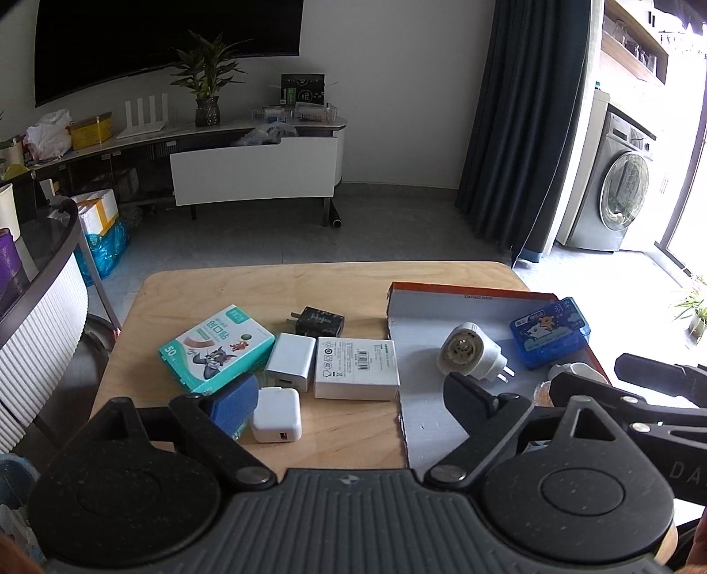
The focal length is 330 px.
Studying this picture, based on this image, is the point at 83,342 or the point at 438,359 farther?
the point at 83,342

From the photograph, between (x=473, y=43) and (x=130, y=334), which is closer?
(x=130, y=334)

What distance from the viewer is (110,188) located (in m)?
1.046

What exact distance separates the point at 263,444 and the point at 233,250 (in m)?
1.063

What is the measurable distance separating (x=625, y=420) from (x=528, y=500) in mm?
83

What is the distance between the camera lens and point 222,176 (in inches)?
40.58

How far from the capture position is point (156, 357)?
30.5cm

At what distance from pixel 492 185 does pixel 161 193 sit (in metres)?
1.475

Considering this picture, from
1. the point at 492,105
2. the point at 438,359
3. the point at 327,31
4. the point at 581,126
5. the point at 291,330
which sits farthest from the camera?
the point at 492,105

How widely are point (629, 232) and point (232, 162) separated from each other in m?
2.341

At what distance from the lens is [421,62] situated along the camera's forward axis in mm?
1231

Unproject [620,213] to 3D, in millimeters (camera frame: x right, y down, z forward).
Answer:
(1571, -533, 1417)

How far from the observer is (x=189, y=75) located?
3.130 ft

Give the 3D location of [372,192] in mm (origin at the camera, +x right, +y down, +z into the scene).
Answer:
(99, -587, 1667)

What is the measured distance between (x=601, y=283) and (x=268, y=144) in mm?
1628

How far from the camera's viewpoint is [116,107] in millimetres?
1035

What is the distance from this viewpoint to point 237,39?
0.999m

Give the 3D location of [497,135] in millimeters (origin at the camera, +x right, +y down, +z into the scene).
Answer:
(625, -733, 1201)

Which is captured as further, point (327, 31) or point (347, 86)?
point (347, 86)

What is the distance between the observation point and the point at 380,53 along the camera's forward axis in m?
1.189

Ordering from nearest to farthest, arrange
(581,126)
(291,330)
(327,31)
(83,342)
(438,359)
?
(438,359) < (291,330) < (83,342) < (581,126) < (327,31)

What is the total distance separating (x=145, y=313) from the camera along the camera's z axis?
355 mm

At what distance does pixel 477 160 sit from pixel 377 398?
4.865 ft
